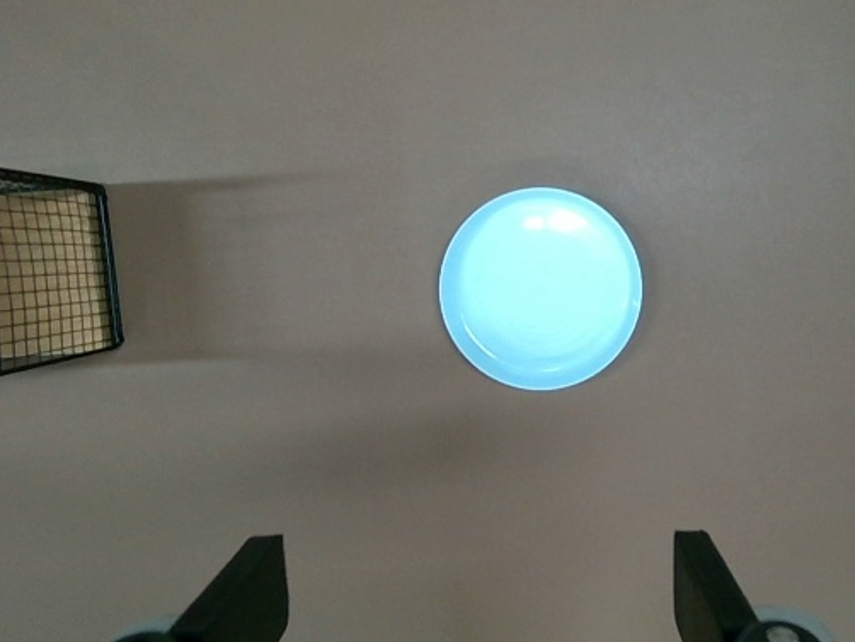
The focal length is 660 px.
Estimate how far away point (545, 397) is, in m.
0.62
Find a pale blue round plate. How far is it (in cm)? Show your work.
Pixel: (540, 290)
Endpoints: (438, 289), (642, 289)
Apparent size = 642 - 438 = 204 px
Real size ≈ 18.5 cm
Depth = focal length × real size / apparent size = 660 × 18.5 / 204 = 59.9 cm
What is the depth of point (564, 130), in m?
0.60
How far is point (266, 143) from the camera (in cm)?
61.1
